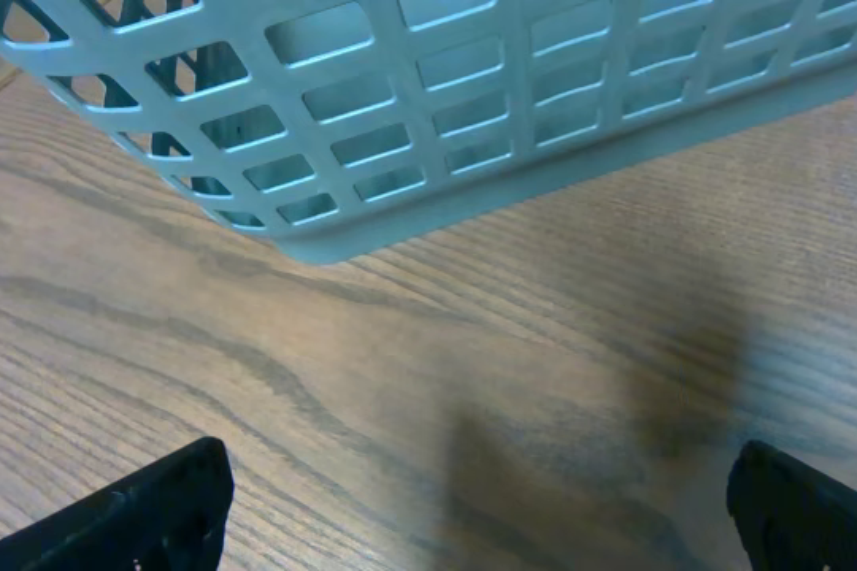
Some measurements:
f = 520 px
| end effector lateral offset to the basket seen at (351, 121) (meters) | left 0.039 |
| the basket forward separation from fingertips along the approach axis (meters) | 0.097 |
| gripper-frame up/down to the basket (meters) | up 0.048 |
